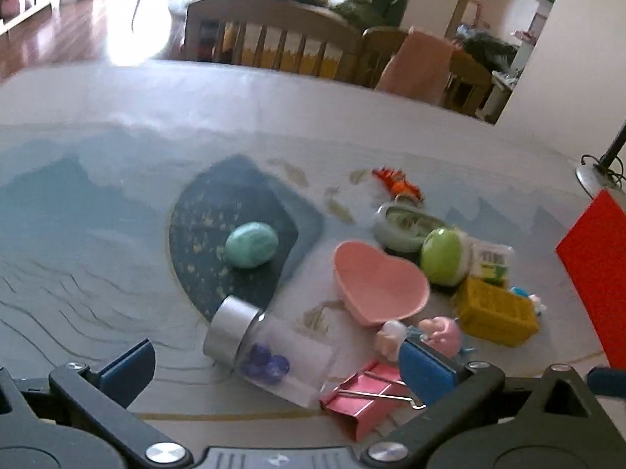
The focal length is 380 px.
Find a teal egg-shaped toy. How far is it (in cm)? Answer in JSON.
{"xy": [251, 243], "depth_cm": 25.4}
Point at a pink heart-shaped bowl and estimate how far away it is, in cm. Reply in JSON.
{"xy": [381, 287], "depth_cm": 25.6}
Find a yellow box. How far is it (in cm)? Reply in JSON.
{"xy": [493, 314], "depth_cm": 24.3}
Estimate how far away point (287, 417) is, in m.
0.20
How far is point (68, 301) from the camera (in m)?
0.22
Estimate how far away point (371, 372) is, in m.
0.22
